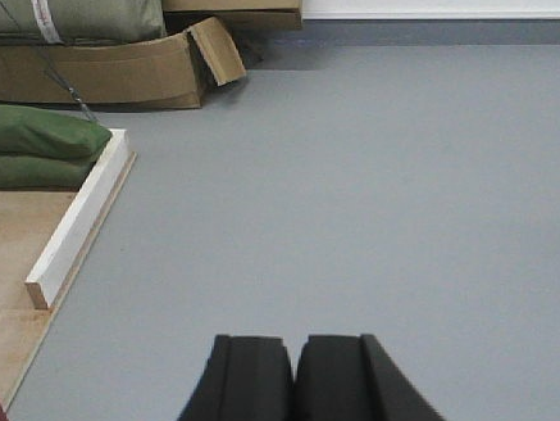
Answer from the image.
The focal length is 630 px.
The direct distance between the white batten at [78, 221] and the surface at [418, 87] works out to 1.3 m.
The range from the camera to the surface at [427, 132] is 2.0 m.
Between the surface at [479, 406] and the white batten at [78, 221], the greater distance from the camera belongs to the white batten at [78, 221].
In camera coordinates, the surface at [488, 247] has a depth of 1.6 m.
The distance between the camera and the surface at [205, 39] comes out to 2.1 m.
Along the camera's viewing axis, the surface at [154, 128] is 2.1 m out.
Seen from the camera, the surface at [418, 87] lies further off than the surface at [338, 257] by about 0.7 m.
A string stretched from the surface at [427, 132] to the surface at [488, 247] would measure 0.6 m.
